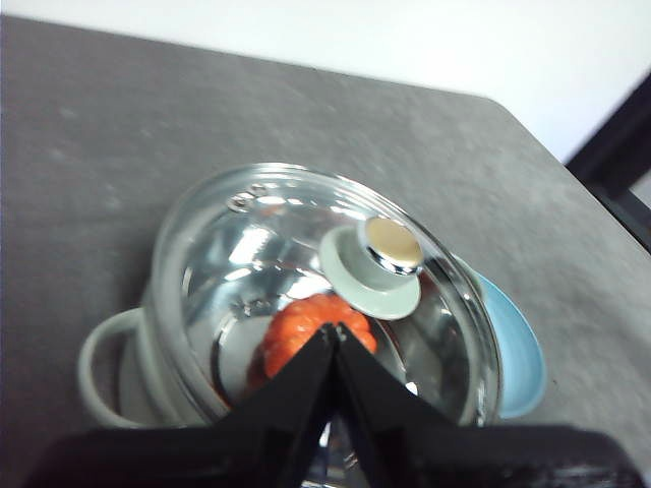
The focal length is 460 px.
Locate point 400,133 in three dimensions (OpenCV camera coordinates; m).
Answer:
(0.118, -0.197, 0.816)

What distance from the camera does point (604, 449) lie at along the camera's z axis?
53mm

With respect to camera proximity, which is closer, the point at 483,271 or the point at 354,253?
the point at 354,253

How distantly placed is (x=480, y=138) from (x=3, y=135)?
811 millimetres

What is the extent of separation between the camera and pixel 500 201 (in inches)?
31.45

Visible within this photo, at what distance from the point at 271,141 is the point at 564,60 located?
884 millimetres

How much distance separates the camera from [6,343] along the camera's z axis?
333mm

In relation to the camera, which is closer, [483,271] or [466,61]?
[483,271]

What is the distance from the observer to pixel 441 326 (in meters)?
0.369

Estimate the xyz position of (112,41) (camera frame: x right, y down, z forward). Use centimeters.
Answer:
(-30.8, -28.4, 64.7)

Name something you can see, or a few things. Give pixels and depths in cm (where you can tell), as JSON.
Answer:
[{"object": "pumpkin", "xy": [312, 327]}, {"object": "lid", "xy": [304, 275], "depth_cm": 38.5}]

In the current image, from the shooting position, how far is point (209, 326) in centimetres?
33.3

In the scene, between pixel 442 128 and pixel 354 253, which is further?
pixel 442 128

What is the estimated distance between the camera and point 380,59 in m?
0.921

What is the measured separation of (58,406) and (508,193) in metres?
0.746

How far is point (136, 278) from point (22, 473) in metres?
0.170

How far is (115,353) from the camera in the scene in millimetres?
361

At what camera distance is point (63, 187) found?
17.56 inches
